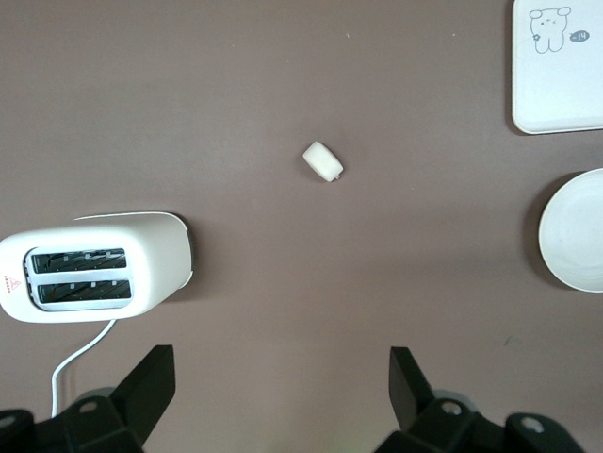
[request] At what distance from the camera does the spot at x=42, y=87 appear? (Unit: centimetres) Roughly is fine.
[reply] 60 centimeters.
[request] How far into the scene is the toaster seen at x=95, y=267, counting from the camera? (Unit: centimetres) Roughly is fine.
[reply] 50 centimeters.
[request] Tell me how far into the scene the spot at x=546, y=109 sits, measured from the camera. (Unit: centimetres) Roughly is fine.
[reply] 57 centimeters.
